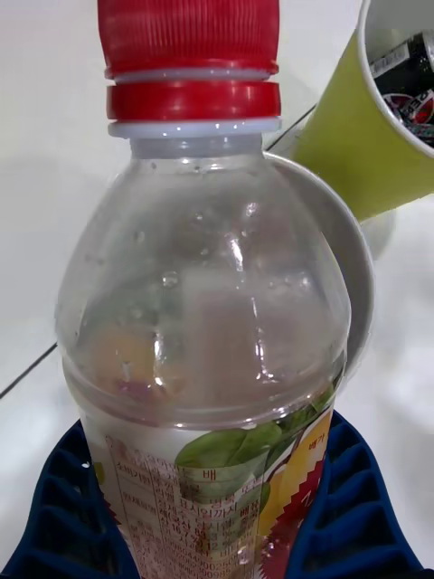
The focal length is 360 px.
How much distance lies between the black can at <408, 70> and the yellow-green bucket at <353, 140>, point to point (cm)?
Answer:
Roughly 7.8 cm in a straight line.
